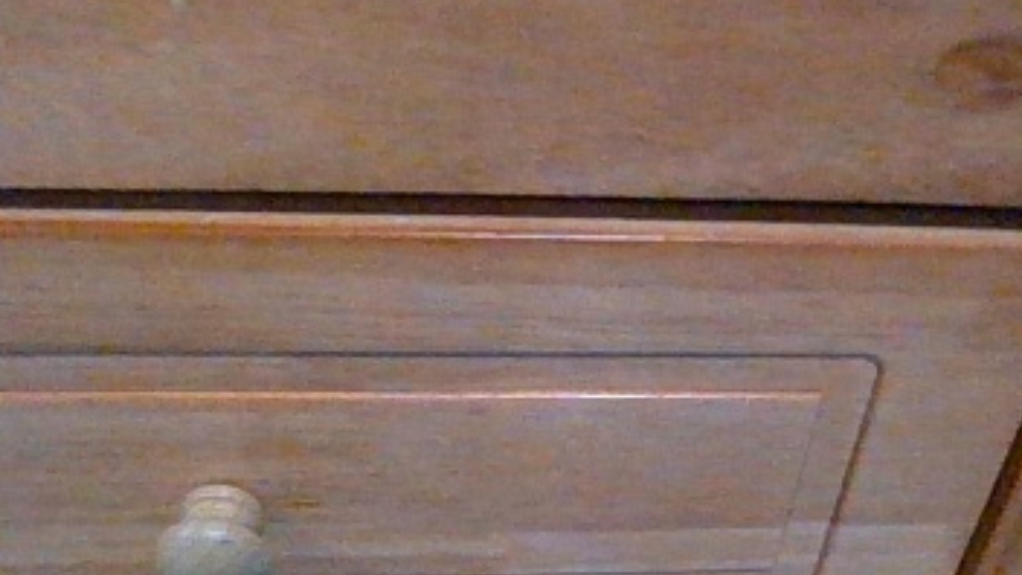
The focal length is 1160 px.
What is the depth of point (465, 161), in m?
0.212
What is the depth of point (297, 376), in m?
0.239
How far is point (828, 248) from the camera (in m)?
0.232
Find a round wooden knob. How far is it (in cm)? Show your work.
Position in the image: (213, 541)
Opposite edges: (158, 550), (271, 550)
Size in the image = 271 - 158 = 113 px
Physical size ~ 2.4 cm
Depth = focal length * physical size / size in the image = 1160 * 2.4 / 113 = 24.6 cm
